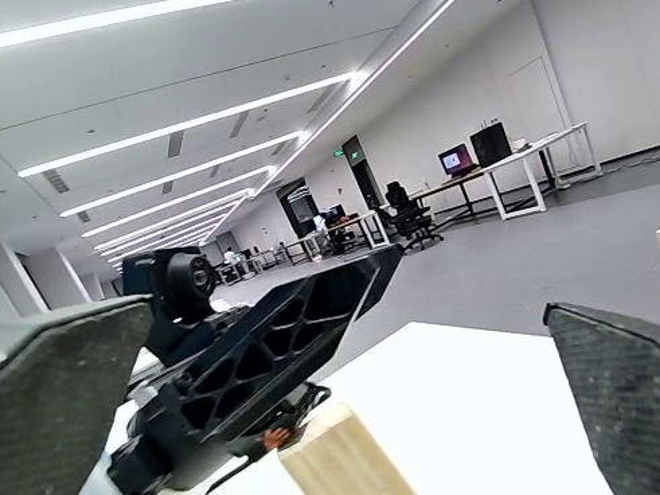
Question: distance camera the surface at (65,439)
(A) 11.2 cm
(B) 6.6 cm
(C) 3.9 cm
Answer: (B)

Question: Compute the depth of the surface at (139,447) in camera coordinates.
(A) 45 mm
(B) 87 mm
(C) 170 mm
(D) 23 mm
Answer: (C)

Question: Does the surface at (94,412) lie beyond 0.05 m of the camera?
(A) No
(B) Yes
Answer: (B)

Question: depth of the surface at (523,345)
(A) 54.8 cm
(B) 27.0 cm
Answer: (A)

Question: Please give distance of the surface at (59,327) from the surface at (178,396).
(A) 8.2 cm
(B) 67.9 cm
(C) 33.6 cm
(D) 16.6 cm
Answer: (A)

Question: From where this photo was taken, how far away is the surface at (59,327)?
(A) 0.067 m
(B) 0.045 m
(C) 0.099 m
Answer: (A)

